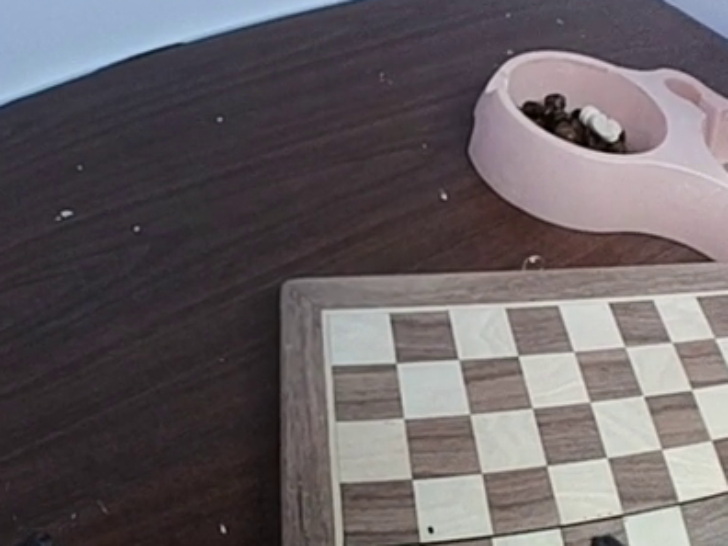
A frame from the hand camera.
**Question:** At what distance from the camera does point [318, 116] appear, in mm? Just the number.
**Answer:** 457

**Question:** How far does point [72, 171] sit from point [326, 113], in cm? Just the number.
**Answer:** 19.5

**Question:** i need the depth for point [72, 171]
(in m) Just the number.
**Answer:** 0.405

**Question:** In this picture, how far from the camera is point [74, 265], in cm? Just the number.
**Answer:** 34.8

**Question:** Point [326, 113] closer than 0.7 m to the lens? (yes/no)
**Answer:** yes

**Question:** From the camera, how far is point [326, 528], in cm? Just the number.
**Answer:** 23.5

